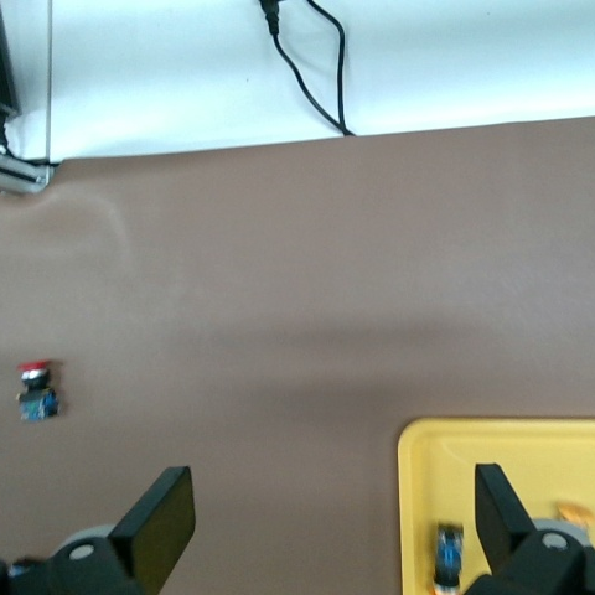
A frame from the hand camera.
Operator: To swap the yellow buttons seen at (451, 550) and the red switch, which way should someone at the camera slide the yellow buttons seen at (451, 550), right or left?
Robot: left
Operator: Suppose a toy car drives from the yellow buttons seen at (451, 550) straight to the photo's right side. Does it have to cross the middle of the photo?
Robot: no
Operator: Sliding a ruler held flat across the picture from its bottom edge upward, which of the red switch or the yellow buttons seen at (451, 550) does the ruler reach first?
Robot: the yellow buttons
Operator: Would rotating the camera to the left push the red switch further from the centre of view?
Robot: no
